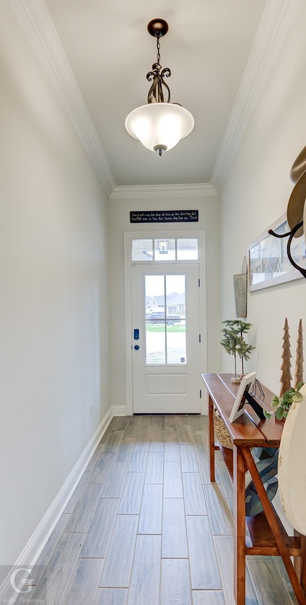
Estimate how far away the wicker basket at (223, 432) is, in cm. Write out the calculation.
Edge pixels: (213, 412), (232, 450)
Physical span: about 28.8 cm
Span in pixels = sqrt((232 - 213)^2 + (450 - 412)^2) = 42 px
Focal length: about 320 px
Distance = focal length * physical span / span in pixels = 320 * 28.8 / 42 = 219.4 cm
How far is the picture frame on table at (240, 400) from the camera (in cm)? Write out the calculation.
Edge pixels: (250, 373), (233, 422)
Physical span: about 24.0 cm
Span in pixels = sqrt((250 - 233)^2 + (422 - 373)^2) = 52 px
Distance = focal length * physical span / span in pixels = 320 * 24.0 / 52 = 147.7 cm
